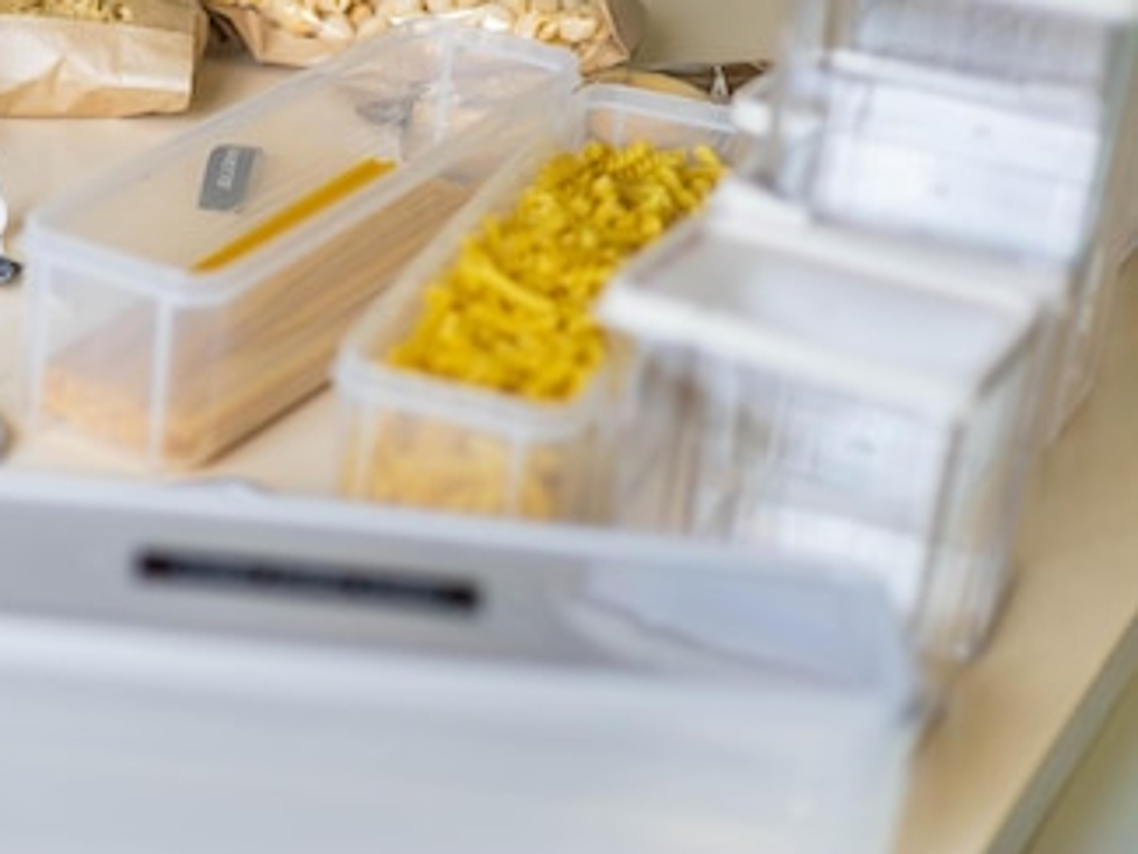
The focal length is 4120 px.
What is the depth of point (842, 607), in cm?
108.5
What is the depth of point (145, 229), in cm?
132.0
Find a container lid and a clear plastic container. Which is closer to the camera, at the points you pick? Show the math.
Container lid: pixel (306, 586), depth ≈ 107.3 cm
Clear plastic container: pixel (264, 236), depth ≈ 129.7 cm
Comparison: 107.3 < 129.7
Closer to the camera: container lid
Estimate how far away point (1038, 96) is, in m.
1.167
